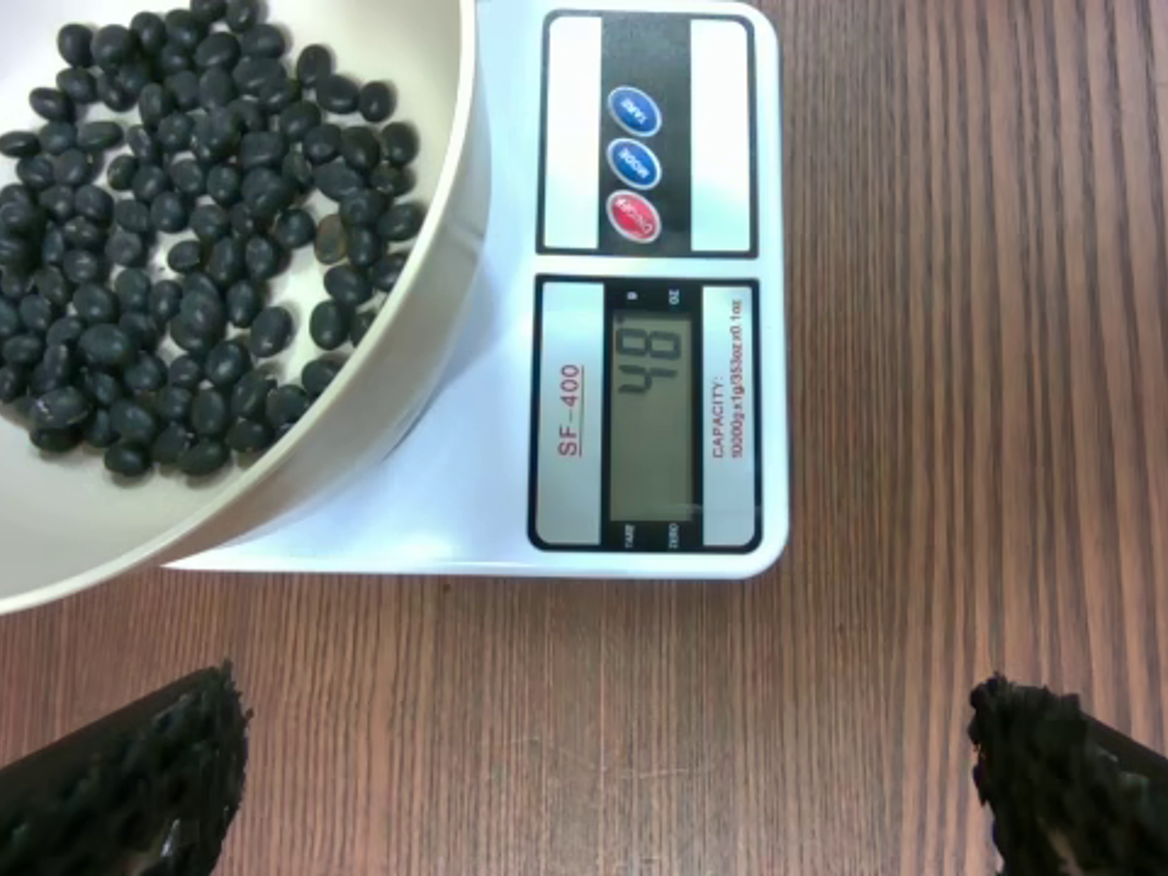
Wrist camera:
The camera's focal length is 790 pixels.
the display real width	0.02 metres
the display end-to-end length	0.05 metres
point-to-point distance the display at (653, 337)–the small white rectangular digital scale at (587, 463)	0.04 metres
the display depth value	0.20 metres
